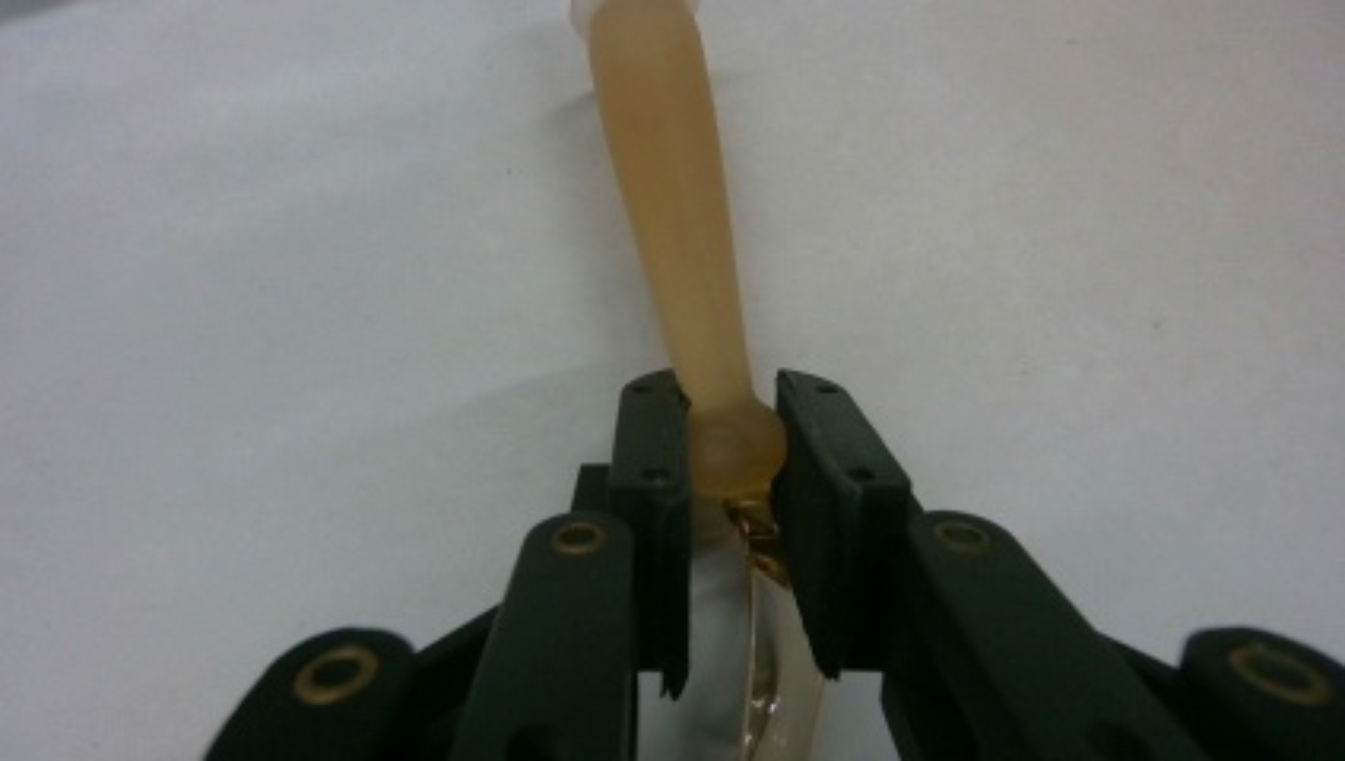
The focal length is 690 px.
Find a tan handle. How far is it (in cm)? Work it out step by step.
Location: (645, 55)
Endpoints: (640, 257), (730, 239)
Apparent size = √((730 − 640)² + (257 − 239)²) = 92 px
True size ≈ 1.2 cm
Distance from the camera = focal length × true size / apparent size = 690 × 1.2 / 92 = 9.0 cm
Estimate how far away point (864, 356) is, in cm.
11.7
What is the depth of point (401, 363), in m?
0.114
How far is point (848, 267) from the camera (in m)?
0.120
